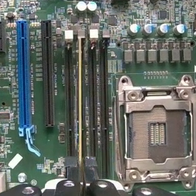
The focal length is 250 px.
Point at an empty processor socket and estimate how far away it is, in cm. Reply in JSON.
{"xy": [158, 132], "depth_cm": 22.1}
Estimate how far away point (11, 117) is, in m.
0.220
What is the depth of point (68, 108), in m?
0.219
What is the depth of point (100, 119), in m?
0.219
